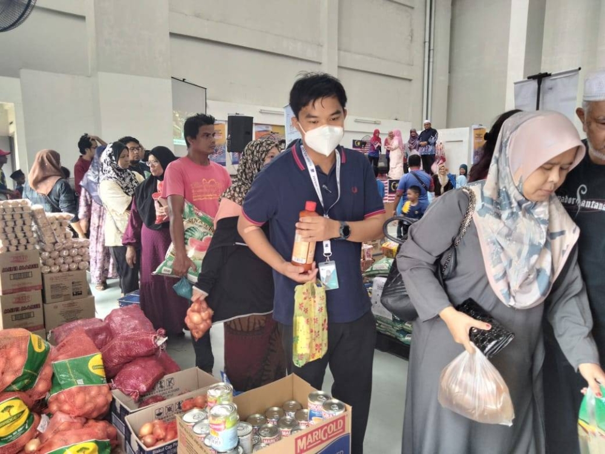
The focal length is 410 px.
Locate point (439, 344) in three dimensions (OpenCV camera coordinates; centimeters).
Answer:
(43, 37, 129)

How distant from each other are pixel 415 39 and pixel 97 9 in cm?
995

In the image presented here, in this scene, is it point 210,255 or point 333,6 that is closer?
point 210,255

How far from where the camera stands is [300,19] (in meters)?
10.2

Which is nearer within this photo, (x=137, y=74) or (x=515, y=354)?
(x=515, y=354)

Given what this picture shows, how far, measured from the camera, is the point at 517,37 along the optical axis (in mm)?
8039

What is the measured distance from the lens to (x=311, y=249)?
4.44 feet

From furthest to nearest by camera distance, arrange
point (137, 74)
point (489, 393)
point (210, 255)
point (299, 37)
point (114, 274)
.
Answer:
point (299, 37)
point (137, 74)
point (114, 274)
point (210, 255)
point (489, 393)

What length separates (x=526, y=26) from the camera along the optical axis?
25.6 ft

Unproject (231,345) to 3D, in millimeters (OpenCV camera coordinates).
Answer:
(-346, 575, 1973)

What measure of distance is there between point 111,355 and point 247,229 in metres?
1.03

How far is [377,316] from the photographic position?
3014 millimetres

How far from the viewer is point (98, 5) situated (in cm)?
609

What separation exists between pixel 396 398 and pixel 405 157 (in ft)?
29.4

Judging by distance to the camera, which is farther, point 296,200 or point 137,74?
point 137,74

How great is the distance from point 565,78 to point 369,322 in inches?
76.4

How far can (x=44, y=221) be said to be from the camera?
2934 millimetres

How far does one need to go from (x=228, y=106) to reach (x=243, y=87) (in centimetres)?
79

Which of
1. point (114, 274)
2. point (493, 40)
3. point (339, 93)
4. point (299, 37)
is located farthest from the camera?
point (493, 40)

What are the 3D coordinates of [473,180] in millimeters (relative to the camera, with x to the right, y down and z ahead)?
(637, -175, 1513)

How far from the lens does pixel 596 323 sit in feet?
4.40

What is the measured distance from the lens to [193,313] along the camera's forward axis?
1.75 metres

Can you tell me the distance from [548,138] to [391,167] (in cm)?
849
